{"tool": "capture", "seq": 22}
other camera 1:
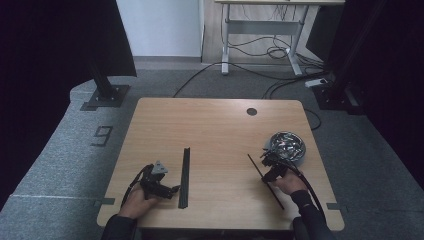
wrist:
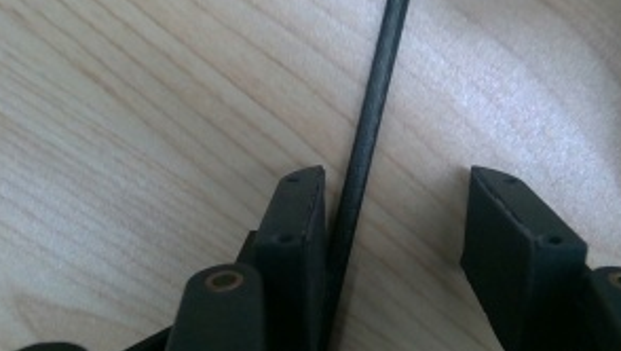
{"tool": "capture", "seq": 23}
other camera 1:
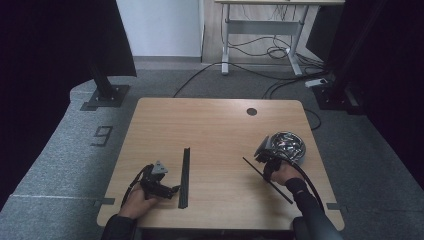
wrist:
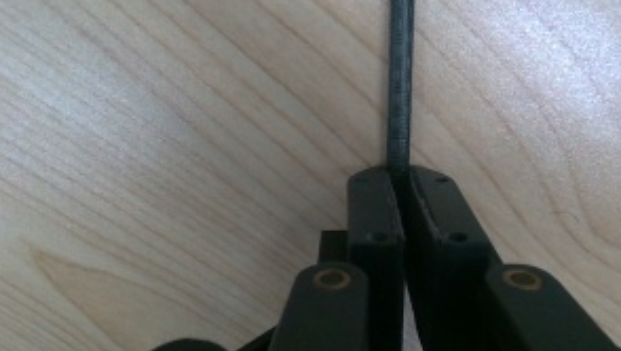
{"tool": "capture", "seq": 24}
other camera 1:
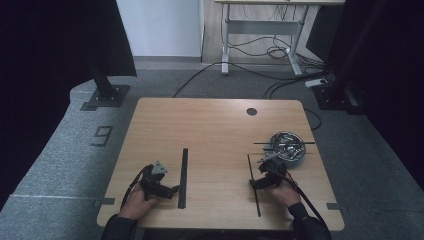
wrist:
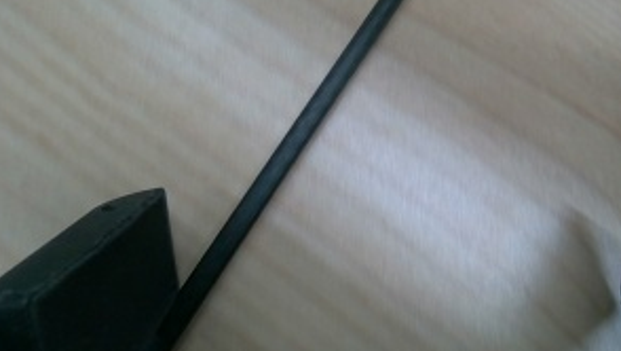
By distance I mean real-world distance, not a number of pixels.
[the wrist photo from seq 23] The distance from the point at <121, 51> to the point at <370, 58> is 0.05 m.
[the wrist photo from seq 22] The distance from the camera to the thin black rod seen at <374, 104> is 0.11 m.
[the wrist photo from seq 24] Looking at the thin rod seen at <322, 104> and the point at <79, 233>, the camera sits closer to the point at <79, 233>.
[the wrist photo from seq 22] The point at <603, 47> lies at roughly 0.10 m from the camera.
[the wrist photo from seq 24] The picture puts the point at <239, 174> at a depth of 0.10 m.
